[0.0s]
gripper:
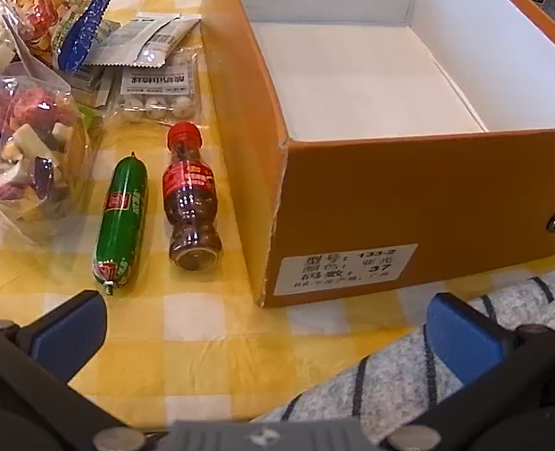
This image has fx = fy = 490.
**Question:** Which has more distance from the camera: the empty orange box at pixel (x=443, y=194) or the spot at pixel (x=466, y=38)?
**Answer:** The spot at pixel (x=466, y=38)

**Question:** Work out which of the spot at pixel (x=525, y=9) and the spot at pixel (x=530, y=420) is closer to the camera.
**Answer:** The spot at pixel (x=530, y=420)

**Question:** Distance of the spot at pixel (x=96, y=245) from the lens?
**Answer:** About 24.9 cm

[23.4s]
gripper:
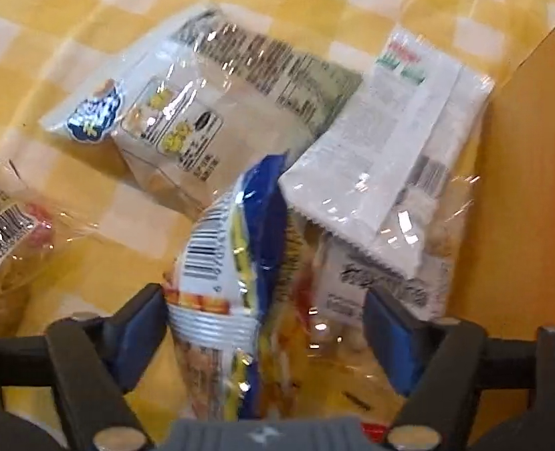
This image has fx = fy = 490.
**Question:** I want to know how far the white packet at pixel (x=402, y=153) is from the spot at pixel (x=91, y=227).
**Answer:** About 13.4 cm

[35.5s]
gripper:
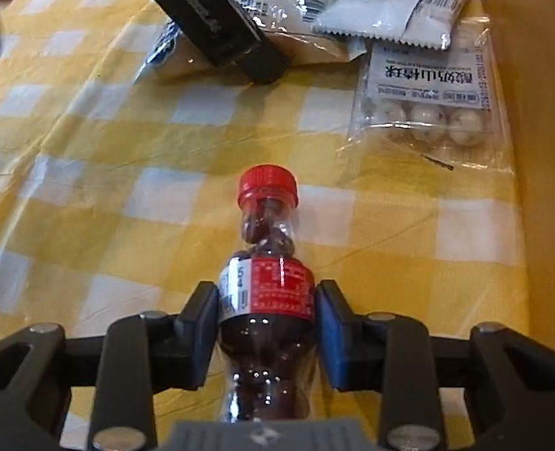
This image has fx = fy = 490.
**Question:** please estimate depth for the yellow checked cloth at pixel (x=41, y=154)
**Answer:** About 23.3 cm

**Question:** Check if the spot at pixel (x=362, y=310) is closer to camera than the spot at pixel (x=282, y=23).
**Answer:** Yes

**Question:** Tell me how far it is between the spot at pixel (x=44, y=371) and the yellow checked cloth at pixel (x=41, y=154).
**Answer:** About 18.9 cm

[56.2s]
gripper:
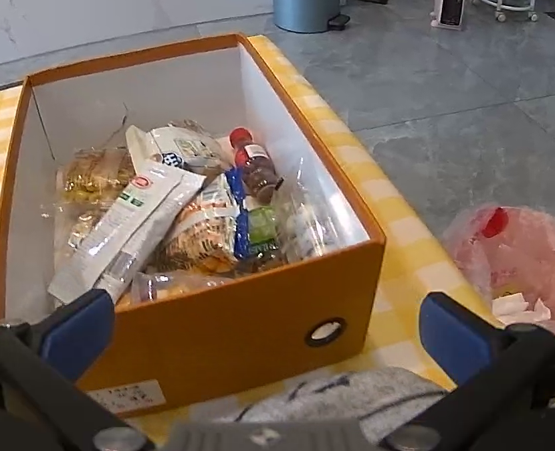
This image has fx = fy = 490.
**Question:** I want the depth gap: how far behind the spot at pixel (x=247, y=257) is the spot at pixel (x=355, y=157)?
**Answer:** About 15.0 cm

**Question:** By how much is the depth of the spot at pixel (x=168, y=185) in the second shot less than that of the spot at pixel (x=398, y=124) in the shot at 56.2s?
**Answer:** 103.5 cm

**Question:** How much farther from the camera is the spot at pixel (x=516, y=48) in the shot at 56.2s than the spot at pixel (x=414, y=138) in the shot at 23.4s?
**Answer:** 137.4 cm

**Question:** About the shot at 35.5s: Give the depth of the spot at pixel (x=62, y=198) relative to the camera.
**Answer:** About 21.3 cm

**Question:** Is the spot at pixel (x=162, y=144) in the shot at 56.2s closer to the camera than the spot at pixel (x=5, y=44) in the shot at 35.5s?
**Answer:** No

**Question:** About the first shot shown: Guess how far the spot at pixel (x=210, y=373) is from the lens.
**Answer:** About 23.2 cm

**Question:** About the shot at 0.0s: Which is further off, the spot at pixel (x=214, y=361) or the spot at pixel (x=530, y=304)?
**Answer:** The spot at pixel (x=214, y=361)

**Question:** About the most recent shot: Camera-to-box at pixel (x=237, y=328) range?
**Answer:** About 25.9 cm

